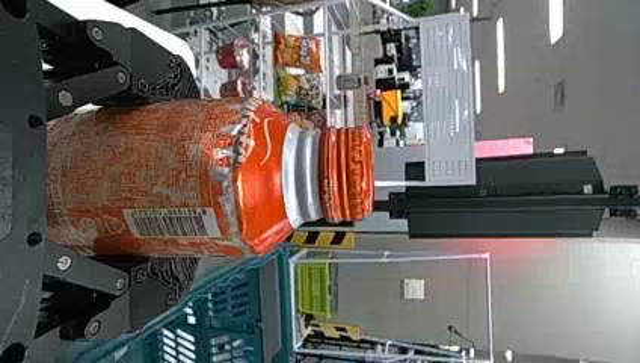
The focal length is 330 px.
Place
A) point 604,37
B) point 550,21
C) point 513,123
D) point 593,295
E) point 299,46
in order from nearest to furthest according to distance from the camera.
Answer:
1. point 299,46
2. point 593,295
3. point 604,37
4. point 550,21
5. point 513,123

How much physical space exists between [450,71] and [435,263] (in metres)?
1.218

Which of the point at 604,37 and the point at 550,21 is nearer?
the point at 604,37

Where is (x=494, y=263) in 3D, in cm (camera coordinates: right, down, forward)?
(103.7, 49.8, 193.4)

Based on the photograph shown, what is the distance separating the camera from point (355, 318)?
2.201 meters

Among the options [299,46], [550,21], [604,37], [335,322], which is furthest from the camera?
[550,21]

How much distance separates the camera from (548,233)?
4.242ft

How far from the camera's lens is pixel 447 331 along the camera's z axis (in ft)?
6.617

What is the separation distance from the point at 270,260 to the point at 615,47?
11.248ft

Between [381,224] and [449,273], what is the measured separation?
0.505m

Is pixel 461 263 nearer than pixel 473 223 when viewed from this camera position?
No

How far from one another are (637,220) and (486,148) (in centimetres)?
127.6

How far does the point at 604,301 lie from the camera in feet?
5.810

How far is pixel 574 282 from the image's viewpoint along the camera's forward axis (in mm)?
1810

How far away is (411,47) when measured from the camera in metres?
8.171

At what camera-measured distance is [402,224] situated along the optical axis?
2094mm

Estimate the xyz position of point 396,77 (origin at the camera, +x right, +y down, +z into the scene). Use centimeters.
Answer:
(189.1, -254.0, 811.3)

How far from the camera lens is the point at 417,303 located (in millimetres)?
2074

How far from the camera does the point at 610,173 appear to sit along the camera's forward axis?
8.379 ft

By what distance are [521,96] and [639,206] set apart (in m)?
3.879

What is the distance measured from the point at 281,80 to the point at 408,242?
130.1 centimetres

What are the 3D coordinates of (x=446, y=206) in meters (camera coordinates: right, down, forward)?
(0.496, 0.103, 1.287)
